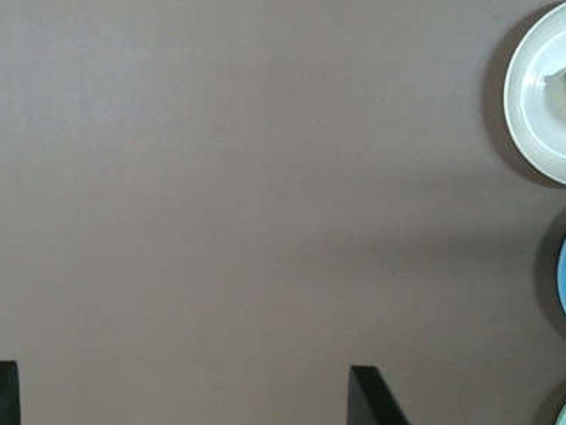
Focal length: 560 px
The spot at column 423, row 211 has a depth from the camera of 24.7in.
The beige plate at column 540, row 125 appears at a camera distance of 24.0in.
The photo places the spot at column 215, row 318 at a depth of 24.8in.
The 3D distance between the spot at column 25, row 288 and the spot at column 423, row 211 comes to 17.7in.
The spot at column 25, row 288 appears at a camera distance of 23.9in.
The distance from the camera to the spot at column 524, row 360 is 26.1in.
